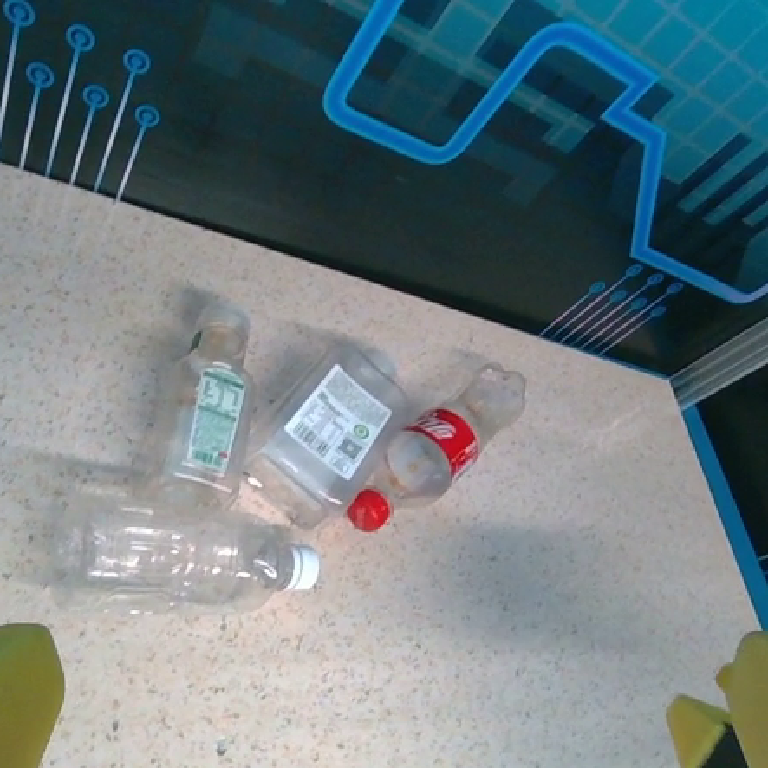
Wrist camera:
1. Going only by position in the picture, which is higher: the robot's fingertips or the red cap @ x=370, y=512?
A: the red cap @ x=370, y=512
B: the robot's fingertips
A
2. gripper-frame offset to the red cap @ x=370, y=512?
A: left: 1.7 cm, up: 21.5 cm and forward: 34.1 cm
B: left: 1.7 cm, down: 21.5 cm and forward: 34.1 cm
B
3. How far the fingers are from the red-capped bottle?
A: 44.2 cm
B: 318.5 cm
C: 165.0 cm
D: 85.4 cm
A
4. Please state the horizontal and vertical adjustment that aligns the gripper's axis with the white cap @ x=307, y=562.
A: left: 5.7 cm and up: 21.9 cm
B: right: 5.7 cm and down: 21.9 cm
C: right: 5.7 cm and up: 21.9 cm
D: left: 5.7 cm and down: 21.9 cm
D
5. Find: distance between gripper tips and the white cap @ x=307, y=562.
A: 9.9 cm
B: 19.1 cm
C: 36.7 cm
C
